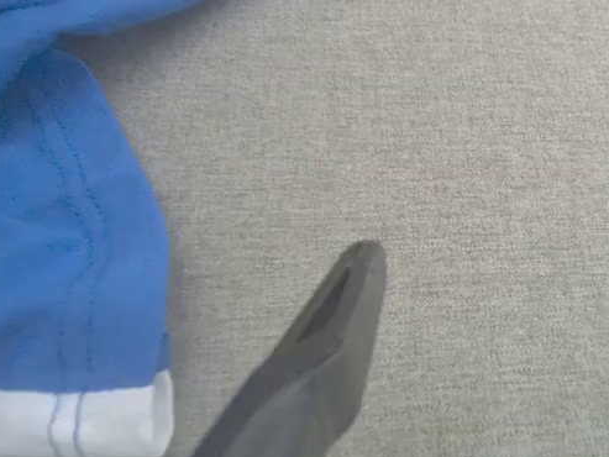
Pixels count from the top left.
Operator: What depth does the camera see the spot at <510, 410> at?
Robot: Around 5.3 in.
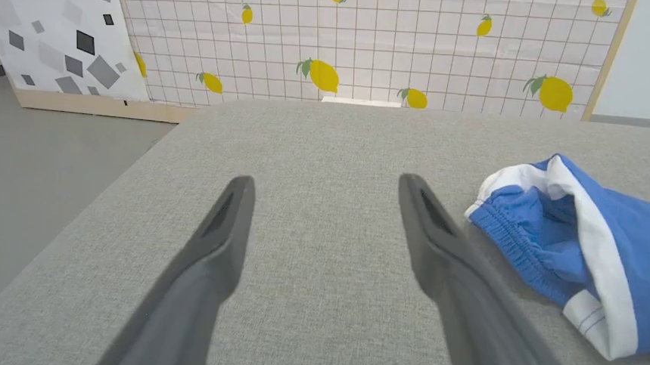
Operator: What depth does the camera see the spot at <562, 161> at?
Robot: Around 10.8 in.
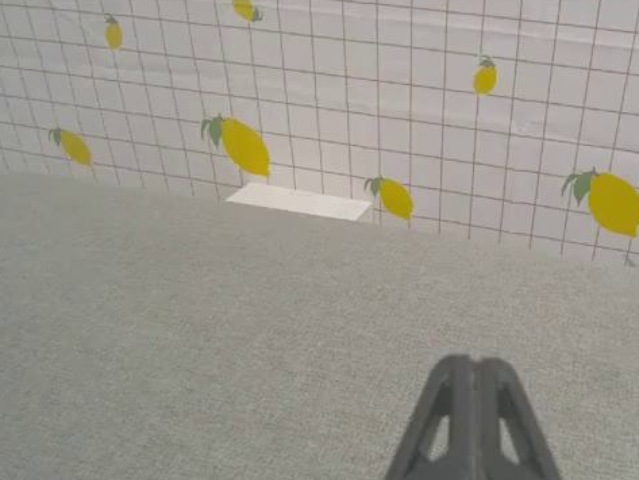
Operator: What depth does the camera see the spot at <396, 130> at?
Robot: Around 38.4 in.
